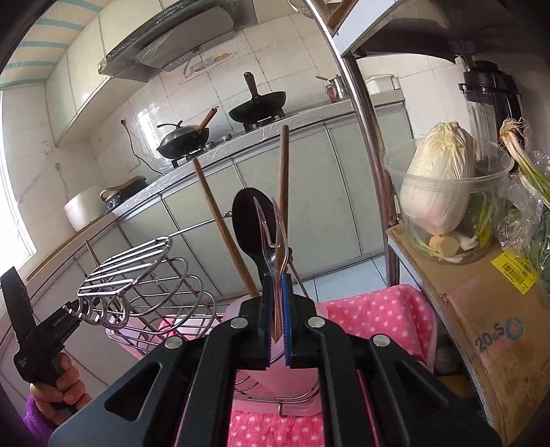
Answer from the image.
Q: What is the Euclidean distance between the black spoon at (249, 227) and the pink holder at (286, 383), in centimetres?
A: 13.7 centimetres
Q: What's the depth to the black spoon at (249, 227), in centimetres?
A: 13.4 centimetres
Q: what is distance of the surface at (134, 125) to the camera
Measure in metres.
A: 1.215 metres
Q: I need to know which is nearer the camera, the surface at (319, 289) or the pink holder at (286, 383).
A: the pink holder at (286, 383)
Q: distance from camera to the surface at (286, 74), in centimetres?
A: 109.1 centimetres
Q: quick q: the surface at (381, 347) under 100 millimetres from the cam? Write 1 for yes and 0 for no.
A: 1
